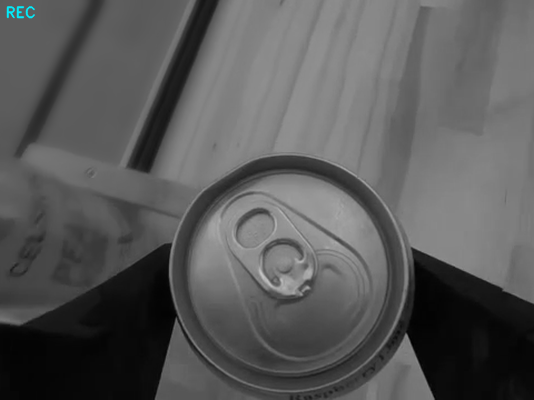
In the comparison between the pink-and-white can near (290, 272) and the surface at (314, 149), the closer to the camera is the pink-and-white can near (290, 272).
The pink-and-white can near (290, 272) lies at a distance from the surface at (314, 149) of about 330 millimeters.
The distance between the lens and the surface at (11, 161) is 115 millimeters.
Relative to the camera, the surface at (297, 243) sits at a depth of 79 millimeters.
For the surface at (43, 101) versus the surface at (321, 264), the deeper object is the surface at (43, 101).
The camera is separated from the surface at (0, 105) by 1524 millimeters.
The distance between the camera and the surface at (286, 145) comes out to 403 millimeters.
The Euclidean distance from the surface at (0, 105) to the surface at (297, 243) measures 1897 millimeters.
